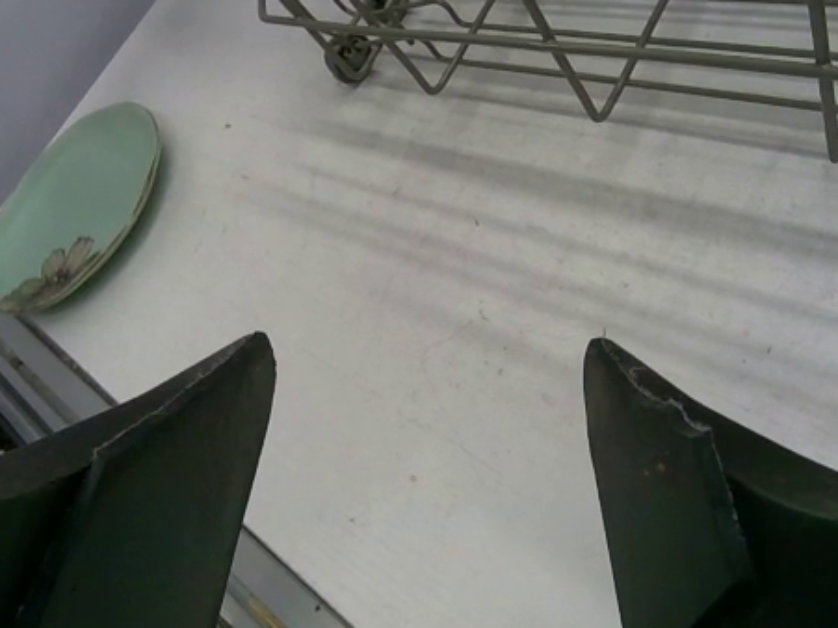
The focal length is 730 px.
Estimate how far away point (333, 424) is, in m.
0.39
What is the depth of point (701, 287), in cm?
32.4
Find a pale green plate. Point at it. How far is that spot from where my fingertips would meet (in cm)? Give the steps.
Where the fingertips would meet: at (426, 356), depth ≈ 14.9 cm
Pale green plate: at (77, 199), depth ≈ 61.2 cm
Forward = object depth - fingertip depth = 61.2 - 14.9 = 46.3 cm
Right of the fingertips ≈ -31.6 cm
Down from the fingertips ≈ -8.0 cm
Straight-line distance = √(forward² + right² + down²) = √(46.3² + (-31.6)² + (-8.0)²) = 56.6 cm
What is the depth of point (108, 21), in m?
0.75
